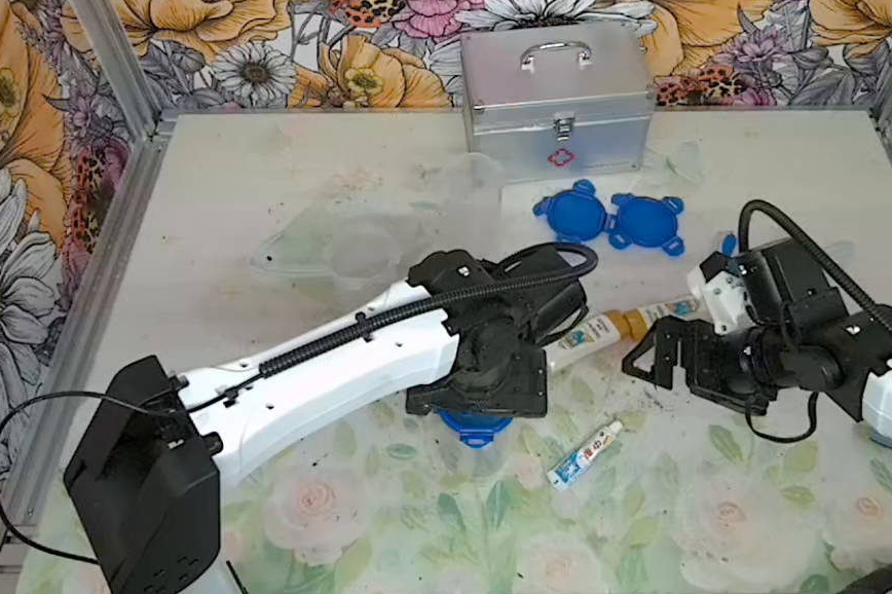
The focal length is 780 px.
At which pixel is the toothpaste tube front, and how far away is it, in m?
(567, 467), 0.872 m
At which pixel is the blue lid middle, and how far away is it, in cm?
(642, 220), 110.2 cm
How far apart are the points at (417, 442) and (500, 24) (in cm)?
59.6
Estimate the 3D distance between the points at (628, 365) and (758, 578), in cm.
26.6
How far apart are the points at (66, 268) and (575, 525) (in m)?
0.743
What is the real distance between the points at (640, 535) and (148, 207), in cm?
79.2
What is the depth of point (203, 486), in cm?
42.0
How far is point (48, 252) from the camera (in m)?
1.013
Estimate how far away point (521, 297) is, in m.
0.629
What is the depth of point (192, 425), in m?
0.445
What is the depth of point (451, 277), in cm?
57.3
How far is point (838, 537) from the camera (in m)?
0.833
